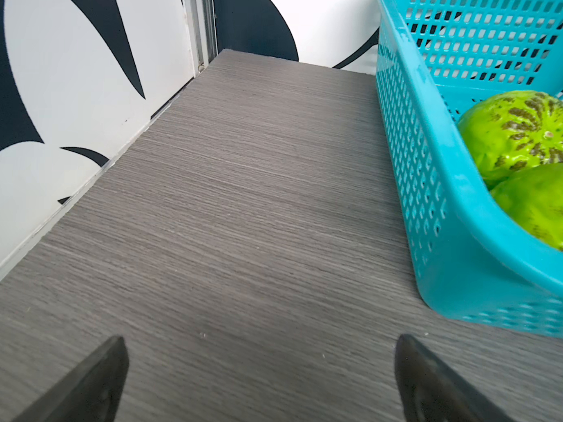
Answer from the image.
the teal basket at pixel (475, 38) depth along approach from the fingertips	28.6 cm
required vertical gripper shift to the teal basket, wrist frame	9.8 cm up
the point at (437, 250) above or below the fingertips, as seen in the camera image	above
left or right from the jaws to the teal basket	right
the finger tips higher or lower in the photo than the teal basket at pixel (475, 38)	lower
